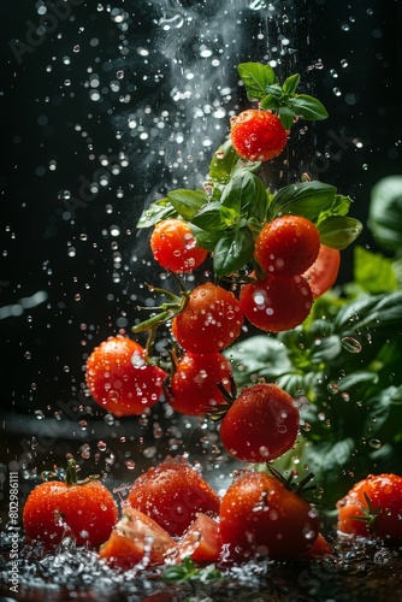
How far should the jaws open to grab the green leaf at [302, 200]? 1.8 centimeters
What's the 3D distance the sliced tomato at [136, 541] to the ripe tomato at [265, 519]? 6.4 centimeters
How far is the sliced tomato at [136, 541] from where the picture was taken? 61.0 centimeters
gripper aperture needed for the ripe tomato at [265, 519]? 4.9 centimeters
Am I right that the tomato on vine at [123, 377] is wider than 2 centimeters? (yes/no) Yes
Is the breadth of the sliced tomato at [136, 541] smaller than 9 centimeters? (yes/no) Yes
